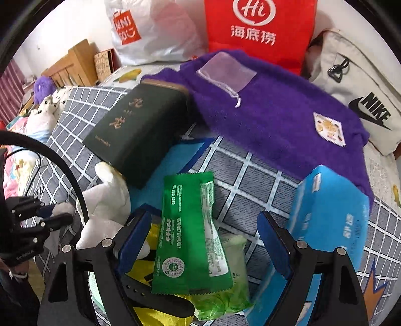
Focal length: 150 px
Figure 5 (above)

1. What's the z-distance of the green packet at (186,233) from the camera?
114 mm
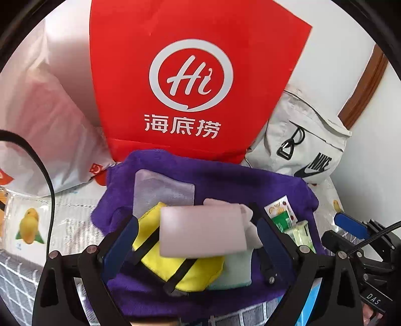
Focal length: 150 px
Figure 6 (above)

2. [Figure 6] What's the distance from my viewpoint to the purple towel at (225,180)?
251 mm
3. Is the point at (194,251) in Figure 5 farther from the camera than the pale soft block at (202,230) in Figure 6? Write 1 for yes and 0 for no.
0
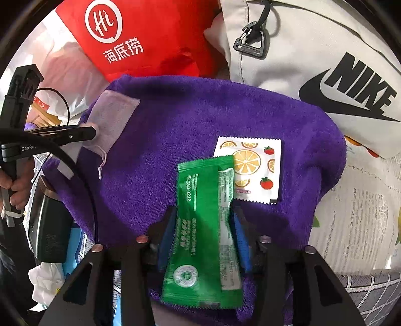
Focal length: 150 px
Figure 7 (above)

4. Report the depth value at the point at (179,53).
143 mm
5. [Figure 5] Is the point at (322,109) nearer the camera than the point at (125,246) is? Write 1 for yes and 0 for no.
0
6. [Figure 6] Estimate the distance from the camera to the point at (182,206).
149 mm
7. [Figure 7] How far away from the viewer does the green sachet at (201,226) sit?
112 mm
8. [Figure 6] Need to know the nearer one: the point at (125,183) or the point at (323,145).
The point at (125,183)
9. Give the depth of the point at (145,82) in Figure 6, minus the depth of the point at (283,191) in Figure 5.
-28 mm
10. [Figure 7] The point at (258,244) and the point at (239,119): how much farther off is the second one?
84 mm
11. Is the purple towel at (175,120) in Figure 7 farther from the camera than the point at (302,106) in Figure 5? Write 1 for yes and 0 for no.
0
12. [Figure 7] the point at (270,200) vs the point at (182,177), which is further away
The point at (182,177)
